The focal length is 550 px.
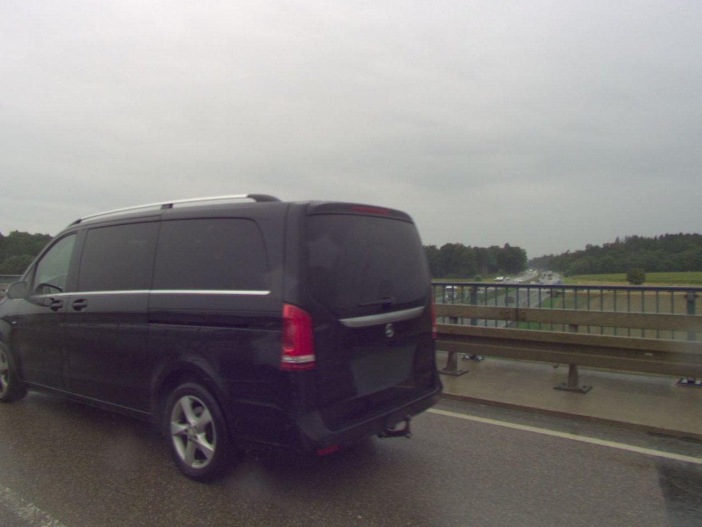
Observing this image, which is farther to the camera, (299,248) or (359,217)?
(299,248)

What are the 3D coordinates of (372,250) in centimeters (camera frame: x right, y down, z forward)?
(10, -6, 273)

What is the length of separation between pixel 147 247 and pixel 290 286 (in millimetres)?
1440

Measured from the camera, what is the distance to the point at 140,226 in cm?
414

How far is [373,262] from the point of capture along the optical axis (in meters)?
2.77

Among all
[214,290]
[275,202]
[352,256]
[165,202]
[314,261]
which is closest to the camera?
[352,256]

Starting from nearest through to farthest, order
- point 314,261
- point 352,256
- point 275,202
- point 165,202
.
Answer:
point 352,256, point 314,261, point 275,202, point 165,202

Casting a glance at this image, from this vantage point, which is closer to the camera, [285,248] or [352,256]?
[352,256]

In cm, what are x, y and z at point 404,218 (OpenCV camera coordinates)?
(25, -21, 272)

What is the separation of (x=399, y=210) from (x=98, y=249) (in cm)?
280

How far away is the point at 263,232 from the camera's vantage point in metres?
2.88

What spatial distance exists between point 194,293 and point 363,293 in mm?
1261

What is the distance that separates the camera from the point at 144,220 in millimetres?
4072

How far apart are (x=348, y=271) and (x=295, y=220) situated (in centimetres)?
40

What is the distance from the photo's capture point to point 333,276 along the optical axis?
2.87 m

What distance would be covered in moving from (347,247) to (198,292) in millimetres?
1140

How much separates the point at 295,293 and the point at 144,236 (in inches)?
56.2

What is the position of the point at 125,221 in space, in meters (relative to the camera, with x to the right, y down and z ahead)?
(-1.81, -0.33, 4.22)

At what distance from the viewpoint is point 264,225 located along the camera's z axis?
335cm

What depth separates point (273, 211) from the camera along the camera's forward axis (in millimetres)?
2900

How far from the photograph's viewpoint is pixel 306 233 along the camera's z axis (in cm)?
295

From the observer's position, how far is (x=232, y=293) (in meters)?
3.32

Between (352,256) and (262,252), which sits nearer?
(352,256)
